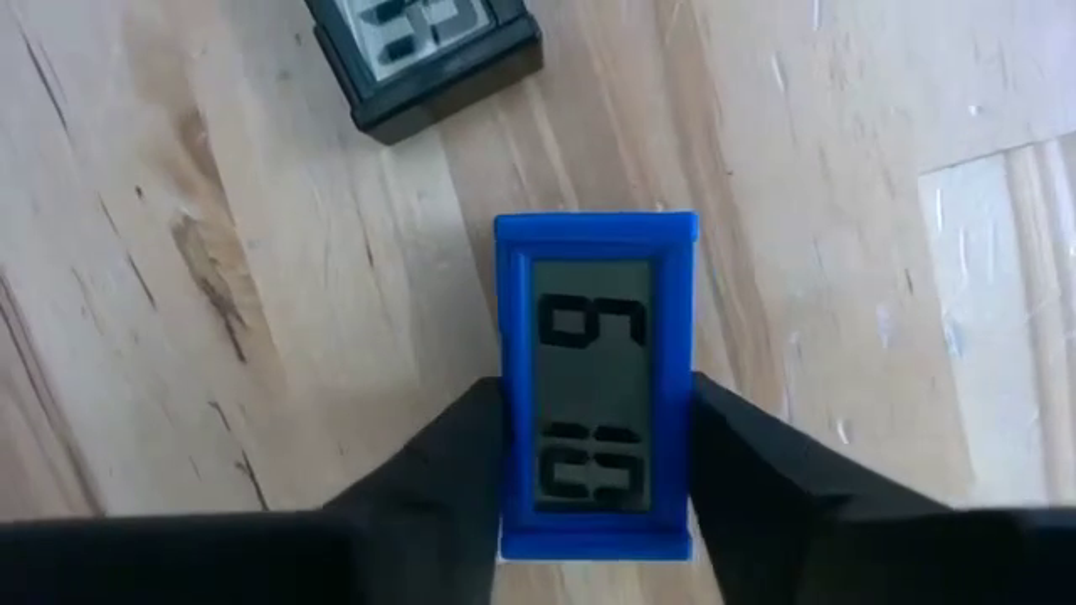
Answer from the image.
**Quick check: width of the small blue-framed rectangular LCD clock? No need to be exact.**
Approximately 30 mm.

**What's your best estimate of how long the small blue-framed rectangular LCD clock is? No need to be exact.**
Approximately 56 mm.

